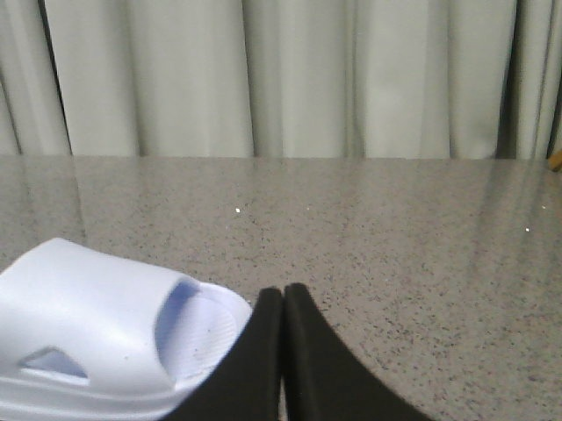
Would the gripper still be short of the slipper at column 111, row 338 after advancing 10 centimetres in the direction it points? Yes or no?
No
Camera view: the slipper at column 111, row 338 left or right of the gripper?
left
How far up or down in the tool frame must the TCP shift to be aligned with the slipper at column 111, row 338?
5.6 centimetres down
